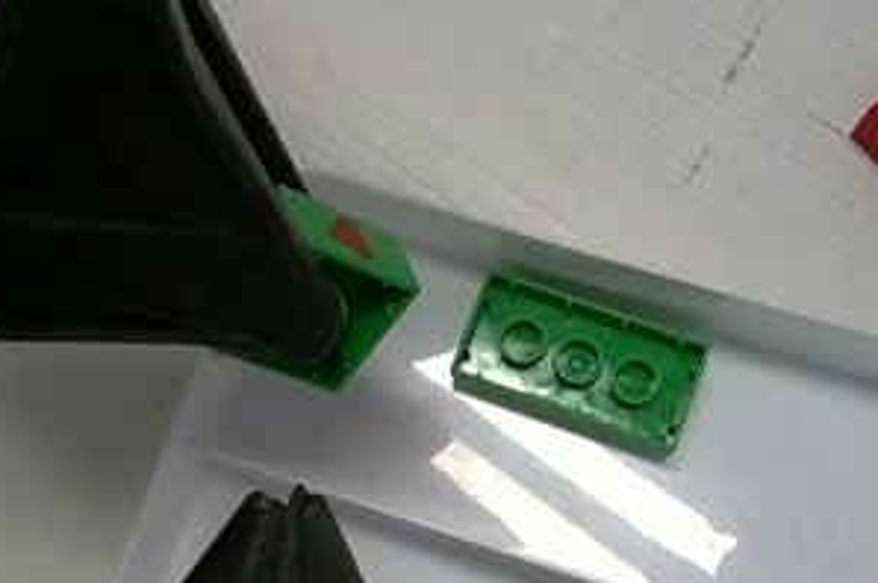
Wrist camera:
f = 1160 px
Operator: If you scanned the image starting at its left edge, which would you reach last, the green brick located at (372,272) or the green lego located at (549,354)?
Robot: the green lego
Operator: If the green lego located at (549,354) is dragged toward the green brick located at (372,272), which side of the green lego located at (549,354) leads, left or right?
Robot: left
